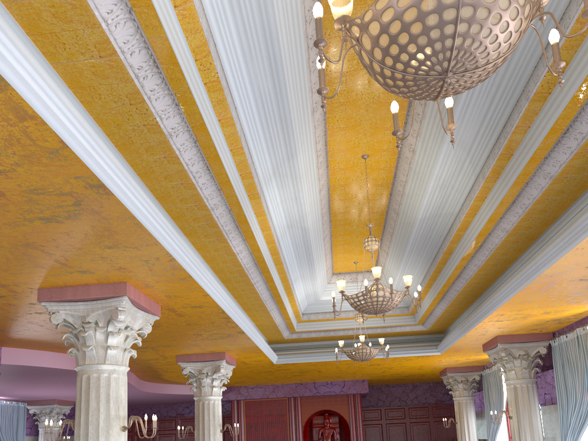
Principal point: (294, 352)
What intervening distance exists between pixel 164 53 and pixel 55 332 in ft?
18.6

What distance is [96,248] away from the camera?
4503 millimetres

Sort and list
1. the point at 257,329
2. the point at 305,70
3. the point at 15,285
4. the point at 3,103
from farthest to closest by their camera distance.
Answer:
the point at 257,329, the point at 15,285, the point at 305,70, the point at 3,103

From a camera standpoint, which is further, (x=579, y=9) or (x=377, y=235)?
(x=377, y=235)

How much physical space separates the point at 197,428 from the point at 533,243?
7078 mm

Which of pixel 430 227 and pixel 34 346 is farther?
pixel 34 346

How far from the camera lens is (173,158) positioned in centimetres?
411

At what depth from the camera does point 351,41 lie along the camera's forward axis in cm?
211

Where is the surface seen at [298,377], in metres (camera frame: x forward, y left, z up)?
(15.14, -0.15, -0.76)

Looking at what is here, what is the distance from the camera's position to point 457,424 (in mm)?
14541

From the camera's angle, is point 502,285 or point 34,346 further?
point 34,346

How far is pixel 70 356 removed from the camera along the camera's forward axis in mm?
5924

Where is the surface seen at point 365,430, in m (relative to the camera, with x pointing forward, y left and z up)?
(18.47, -2.69, -2.92)

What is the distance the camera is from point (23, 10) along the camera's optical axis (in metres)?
2.66

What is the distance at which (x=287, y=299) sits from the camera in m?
9.51

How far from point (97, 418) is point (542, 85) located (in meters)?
5.31

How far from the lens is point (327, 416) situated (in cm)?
1710

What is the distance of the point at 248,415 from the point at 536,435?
9.81 meters

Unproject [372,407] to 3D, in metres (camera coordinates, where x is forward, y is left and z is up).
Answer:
(18.57, -2.98, -2.09)

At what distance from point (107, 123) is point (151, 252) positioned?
128cm

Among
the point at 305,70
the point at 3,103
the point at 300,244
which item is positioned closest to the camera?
the point at 3,103

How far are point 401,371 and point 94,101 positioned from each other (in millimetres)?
12453

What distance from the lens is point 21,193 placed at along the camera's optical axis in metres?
3.47
